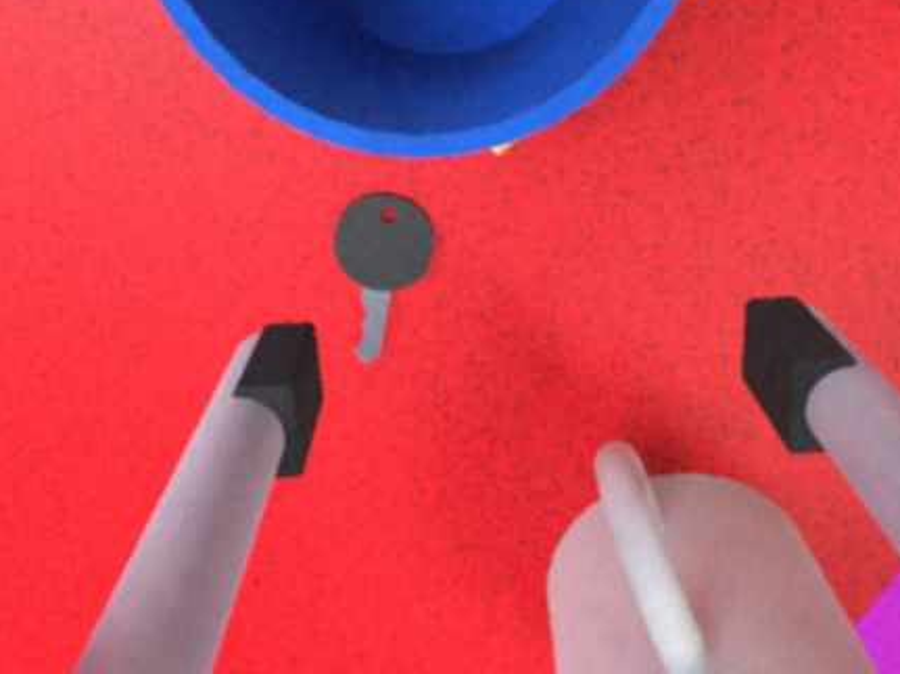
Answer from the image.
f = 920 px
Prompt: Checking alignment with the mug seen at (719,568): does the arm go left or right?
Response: Right, that's it.

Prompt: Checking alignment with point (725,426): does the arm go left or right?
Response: Right, that's it.

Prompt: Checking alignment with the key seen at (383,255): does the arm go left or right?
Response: Left, that's it.

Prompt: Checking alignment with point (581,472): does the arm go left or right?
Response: Right, that's it.

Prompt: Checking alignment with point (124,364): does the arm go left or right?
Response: Left, that's it.

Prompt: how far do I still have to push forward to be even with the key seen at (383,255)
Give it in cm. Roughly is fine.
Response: Around 7 cm forward.

